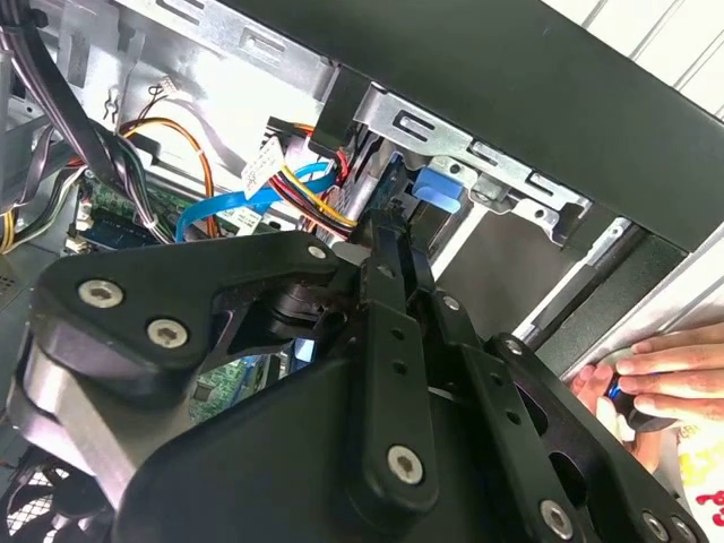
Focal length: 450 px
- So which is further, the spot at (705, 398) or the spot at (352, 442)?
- The spot at (705, 398).
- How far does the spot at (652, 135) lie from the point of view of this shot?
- Around 12.8cm.
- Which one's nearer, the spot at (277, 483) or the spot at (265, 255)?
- The spot at (277, 483).
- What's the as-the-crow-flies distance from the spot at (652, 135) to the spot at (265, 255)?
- Around 11.5cm.
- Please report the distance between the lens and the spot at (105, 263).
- Around 7.5cm.
